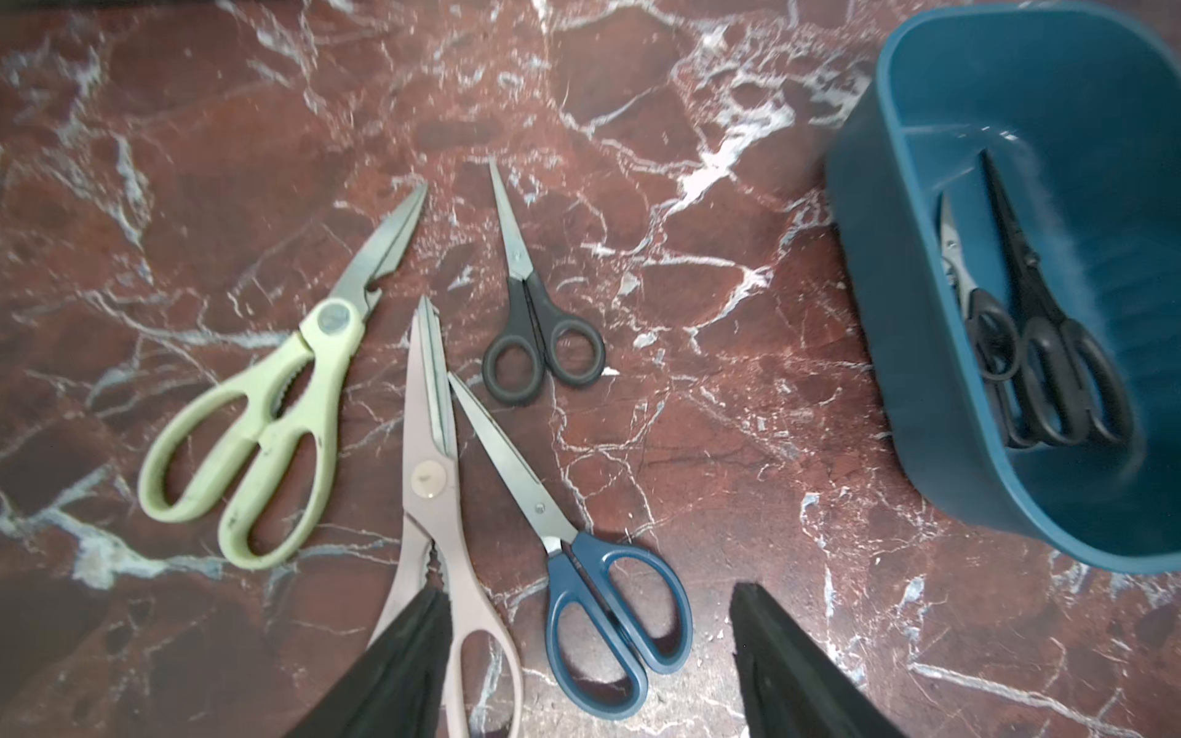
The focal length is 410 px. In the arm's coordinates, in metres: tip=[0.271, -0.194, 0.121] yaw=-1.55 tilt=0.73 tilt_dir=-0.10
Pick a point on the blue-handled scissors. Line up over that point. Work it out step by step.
Blue-handled scissors: at (617, 623)
Where the gripper would land: (569, 538)
Gap right in the image ≈ 0.022 m
Gap up in the image ≈ -0.035 m
Image right, in the arm's axes = (cos(yaw), sin(yaw)) = (cos(-1.55), sin(-1.55)) = (0.021, -1.000)
Image up, in the arm's axes = (-sin(yaw), cos(yaw)) = (1.000, 0.021)
Move = gap right × image right + gap up × image up = 0.022 × (0.021, -1.000) + (-0.035) × (1.000, 0.021) = (-0.035, -0.023) m
Goal = tip + move = (0.271, -0.194) + (-0.035, -0.023) = (0.236, -0.217) m
Length of the move = √((-0.035)² + (-0.023)²) = 0.042 m
Lined up to begin with (within 0.02 m)? 0.042 ≥ 0.02, so no
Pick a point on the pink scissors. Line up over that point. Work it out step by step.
Pink scissors: at (432, 524)
Where the gripper would land: (569, 538)
Gap right in the image ≈ -0.064 m
Gap up in the image ≈ 0.006 m
Image right, in the arm's axes = (cos(yaw), sin(yaw)) = (cos(-1.55), sin(-1.55)) = (0.021, -1.000)
Image up, in the arm's axes = (-sin(yaw), cos(yaw)) = (1.000, 0.021)
Move = gap right × image right + gap up × image up = -0.064 × (0.021, -1.000) + 0.006 × (1.000, 0.021) = (0.005, 0.064) m
Goal = tip + move = (0.271, -0.194) + (0.005, 0.064) = (0.276, -0.130) m
Length of the move = √(0.005² + 0.064²) = 0.064 m
Lined up to begin with (within 0.02 m)? 0.064 ≥ 0.02, so no
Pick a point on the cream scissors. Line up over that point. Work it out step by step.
Cream scissors: at (326, 339)
Where the gripper would land: (569, 538)
Gap right in the image ≈ -0.122 m
Gap up in the image ≈ 0.090 m
Image right, in the arm's axes = (cos(yaw), sin(yaw)) = (cos(-1.55), sin(-1.55)) = (0.021, -1.000)
Image up, in the arm's axes = (-sin(yaw), cos(yaw)) = (1.000, 0.021)
Move = gap right × image right + gap up × image up = -0.122 × (0.021, -1.000) + 0.090 × (1.000, 0.021) = (0.087, 0.124) m
Goal = tip + move = (0.271, -0.194) + (0.087, 0.124) = (0.358, -0.070) m
Length of the move = √(0.087² + 0.124²) = 0.151 m
Lined up to begin with (within 0.02 m)? 0.151 ≥ 0.02, so no
